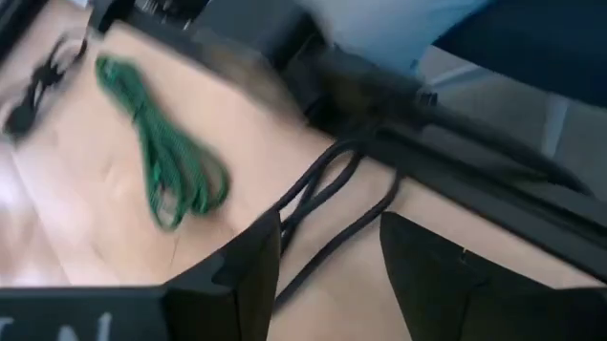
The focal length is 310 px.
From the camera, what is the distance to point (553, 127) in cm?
9.8

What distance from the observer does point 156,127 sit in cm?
17.3

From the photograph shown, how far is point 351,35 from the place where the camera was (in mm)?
95

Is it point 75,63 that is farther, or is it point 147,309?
point 75,63

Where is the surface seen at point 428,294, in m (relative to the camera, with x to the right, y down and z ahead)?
(0.030, 0.030, 0.074)

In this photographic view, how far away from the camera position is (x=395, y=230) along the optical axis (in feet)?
0.302

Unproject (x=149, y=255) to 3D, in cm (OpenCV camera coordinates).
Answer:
(-7.8, 4.3, 15.5)

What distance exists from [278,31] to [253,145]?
0.063m

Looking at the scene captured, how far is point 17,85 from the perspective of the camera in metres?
0.302

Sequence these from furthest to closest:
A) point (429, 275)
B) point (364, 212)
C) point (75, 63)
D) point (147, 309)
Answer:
1. point (75, 63)
2. point (364, 212)
3. point (429, 275)
4. point (147, 309)

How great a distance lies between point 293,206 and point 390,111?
5.4 centimetres

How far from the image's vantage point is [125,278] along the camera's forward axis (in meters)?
0.157

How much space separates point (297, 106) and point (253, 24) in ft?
0.115

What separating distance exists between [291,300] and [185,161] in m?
0.085

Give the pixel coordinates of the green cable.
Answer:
(170, 171)

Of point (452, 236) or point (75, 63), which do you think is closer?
point (452, 236)

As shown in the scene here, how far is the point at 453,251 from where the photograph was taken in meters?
0.074

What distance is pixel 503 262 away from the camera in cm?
9.3
